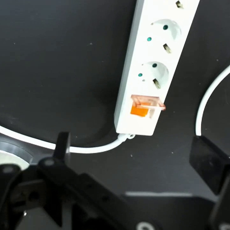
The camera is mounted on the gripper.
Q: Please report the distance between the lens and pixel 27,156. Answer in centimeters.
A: 37.0
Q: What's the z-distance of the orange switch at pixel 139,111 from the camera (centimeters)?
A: 28.6
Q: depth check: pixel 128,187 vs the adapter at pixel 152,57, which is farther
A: pixel 128,187
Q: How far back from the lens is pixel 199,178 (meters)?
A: 0.439
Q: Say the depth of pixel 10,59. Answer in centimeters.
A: 27.5
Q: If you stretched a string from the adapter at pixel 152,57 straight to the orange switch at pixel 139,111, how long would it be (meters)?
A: 0.066
